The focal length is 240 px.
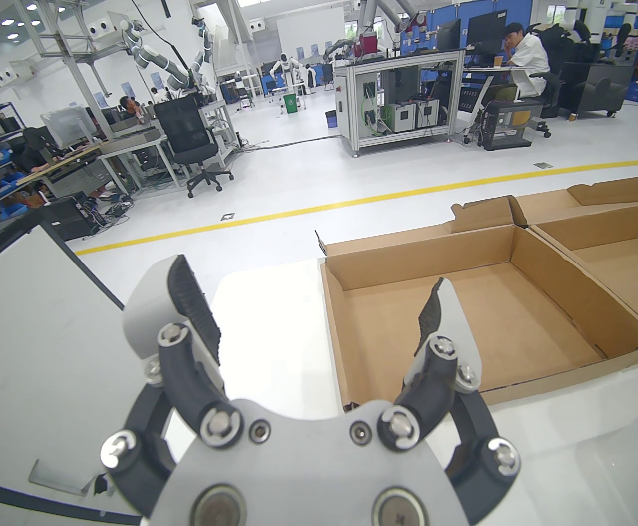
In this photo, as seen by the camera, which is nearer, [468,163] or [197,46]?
[468,163]

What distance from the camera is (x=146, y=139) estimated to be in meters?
2.91

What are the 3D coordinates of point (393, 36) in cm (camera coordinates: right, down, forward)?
(118.0, -330.1, 320.5)

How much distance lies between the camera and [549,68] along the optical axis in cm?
230.8

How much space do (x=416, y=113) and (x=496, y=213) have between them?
117.23 inches

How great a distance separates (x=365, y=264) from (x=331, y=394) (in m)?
0.20

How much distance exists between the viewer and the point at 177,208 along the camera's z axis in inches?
107.14

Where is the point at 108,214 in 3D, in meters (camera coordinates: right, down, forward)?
(-2.703, -0.695, 3.049)

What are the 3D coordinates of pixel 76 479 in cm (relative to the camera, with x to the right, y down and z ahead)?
(-39.6, 35.8, 34.6)

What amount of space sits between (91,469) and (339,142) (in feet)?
12.69

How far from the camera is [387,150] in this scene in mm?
2930

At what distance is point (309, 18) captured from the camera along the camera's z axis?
15.858 ft

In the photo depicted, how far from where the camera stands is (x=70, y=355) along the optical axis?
0.42 m

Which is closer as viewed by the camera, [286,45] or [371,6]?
[371,6]

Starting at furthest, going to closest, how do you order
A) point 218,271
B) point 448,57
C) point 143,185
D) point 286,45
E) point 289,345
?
1. point 286,45
2. point 143,185
3. point 448,57
4. point 218,271
5. point 289,345

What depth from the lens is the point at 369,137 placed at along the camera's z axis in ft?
9.56

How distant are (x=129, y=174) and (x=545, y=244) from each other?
14.772ft

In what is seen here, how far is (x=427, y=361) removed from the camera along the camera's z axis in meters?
0.08

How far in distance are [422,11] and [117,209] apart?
4.28 metres

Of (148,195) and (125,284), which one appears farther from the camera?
(148,195)

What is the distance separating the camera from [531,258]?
1.133 ft

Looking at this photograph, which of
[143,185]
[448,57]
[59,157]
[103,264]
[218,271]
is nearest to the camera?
[218,271]

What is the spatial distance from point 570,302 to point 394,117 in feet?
10.06
